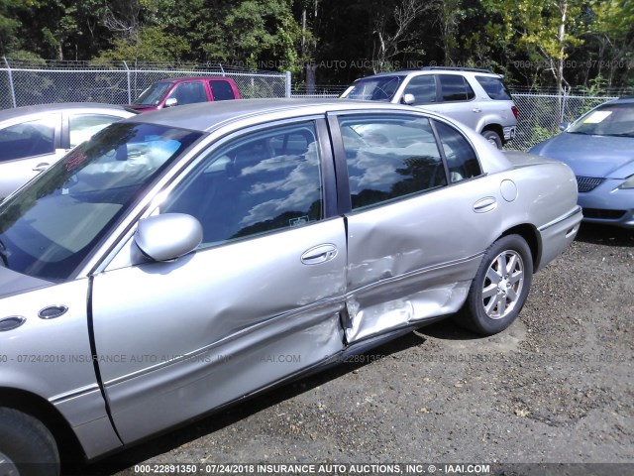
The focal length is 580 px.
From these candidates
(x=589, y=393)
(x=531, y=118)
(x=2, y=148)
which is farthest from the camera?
(x=531, y=118)

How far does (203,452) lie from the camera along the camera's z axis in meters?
2.88

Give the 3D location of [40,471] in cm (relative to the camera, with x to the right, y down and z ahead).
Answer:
(-110, 92, 228)

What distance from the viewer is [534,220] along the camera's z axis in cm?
408

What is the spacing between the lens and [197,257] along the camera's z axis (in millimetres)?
2574

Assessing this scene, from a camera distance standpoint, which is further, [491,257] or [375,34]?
[375,34]

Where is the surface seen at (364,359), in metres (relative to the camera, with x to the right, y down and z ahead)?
(0.31, 0.80, 3.82)

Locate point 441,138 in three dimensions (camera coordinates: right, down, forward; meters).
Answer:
(0.82, -0.66, 3.80)

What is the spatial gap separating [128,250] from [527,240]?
9.66 feet

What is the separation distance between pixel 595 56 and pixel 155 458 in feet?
83.7

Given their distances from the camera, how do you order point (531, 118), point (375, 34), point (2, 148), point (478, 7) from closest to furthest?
point (2, 148) → point (531, 118) → point (478, 7) → point (375, 34)

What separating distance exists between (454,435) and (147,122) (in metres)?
2.39

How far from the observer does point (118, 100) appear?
15906mm

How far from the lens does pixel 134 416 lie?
246 centimetres

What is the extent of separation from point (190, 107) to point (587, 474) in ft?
9.52

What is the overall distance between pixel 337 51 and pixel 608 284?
82.6 feet

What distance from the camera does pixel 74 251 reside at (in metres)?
2.46

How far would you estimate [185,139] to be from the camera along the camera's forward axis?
9.28ft

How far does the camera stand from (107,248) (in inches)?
95.0

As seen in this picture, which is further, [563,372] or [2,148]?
[2,148]

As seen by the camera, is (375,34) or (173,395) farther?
(375,34)

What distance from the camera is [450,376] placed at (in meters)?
3.62

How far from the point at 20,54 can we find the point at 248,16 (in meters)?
11.1
